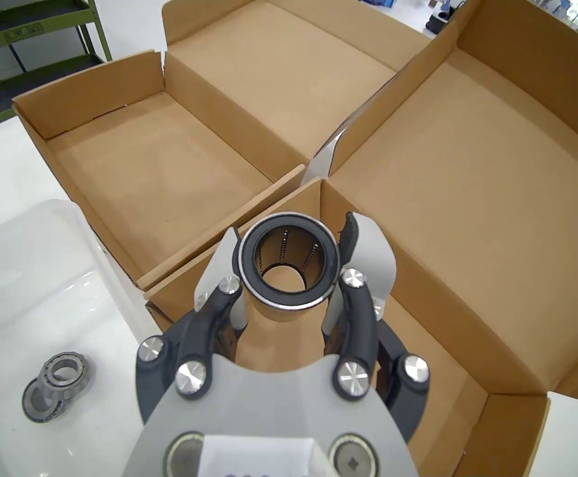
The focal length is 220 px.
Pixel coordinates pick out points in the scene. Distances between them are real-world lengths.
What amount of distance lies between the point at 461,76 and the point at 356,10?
0.690ft

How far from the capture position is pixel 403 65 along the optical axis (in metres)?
0.290

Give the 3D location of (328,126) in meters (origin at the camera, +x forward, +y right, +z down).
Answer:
(0.268, 0.058, -0.131)

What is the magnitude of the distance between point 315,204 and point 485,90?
207 millimetres

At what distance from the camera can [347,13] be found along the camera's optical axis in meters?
0.305

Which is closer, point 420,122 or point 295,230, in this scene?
point 295,230

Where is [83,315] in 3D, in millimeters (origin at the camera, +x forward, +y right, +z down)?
(204, -198, 86)

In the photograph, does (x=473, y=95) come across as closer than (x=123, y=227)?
Yes

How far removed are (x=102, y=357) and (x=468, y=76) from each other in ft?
1.488

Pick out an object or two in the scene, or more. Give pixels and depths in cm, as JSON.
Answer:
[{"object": "sleeve", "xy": [289, 301], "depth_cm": 9.3}]

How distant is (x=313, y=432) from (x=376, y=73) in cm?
38.9

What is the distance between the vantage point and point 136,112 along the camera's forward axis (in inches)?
13.15

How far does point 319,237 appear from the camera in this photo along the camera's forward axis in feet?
0.347

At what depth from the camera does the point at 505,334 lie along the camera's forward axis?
0.582 feet

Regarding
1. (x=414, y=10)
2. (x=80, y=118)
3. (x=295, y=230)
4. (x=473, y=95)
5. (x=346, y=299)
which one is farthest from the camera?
(x=414, y=10)

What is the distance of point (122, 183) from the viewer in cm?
27.3

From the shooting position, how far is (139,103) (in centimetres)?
34.4

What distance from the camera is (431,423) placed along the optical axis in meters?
0.199
